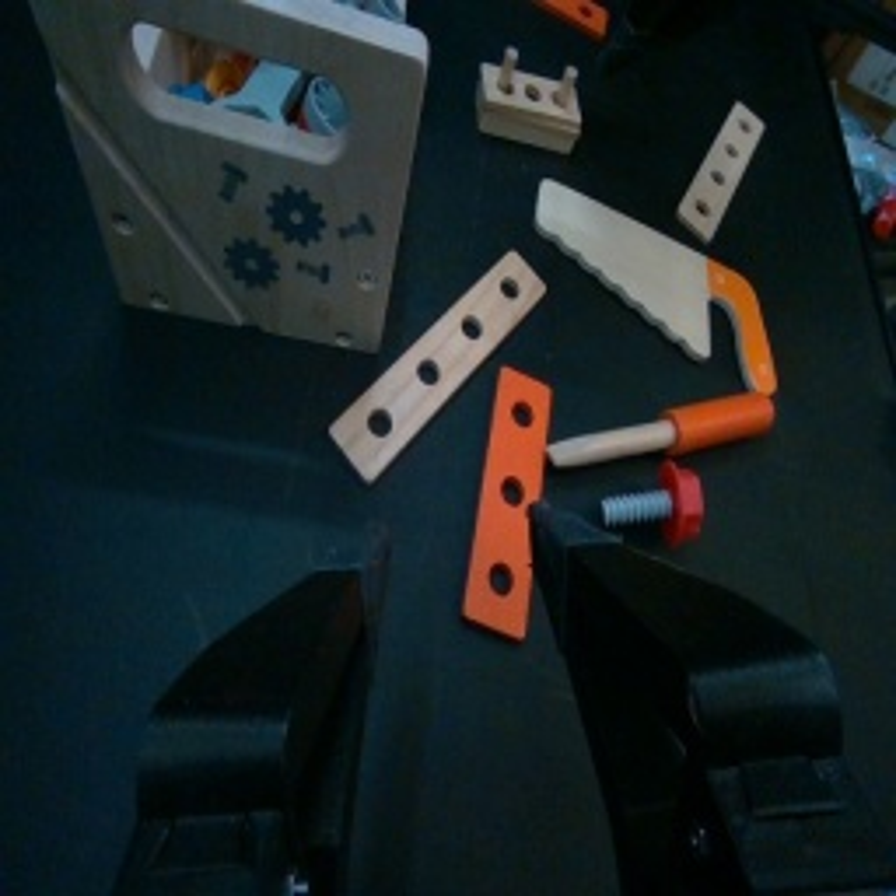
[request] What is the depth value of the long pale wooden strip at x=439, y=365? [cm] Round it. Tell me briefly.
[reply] From the lens, the long pale wooden strip at x=439, y=365 is about 27cm away.
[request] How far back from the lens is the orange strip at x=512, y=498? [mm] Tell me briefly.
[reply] The distance from the camera to the orange strip at x=512, y=498 is 254mm.
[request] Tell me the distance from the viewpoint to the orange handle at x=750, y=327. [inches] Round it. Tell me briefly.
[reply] The distance from the camera to the orange handle at x=750, y=327 is 13in.
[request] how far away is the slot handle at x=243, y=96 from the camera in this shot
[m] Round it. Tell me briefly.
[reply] Along the camera's viewing axis, the slot handle at x=243, y=96 is 0.24m out.
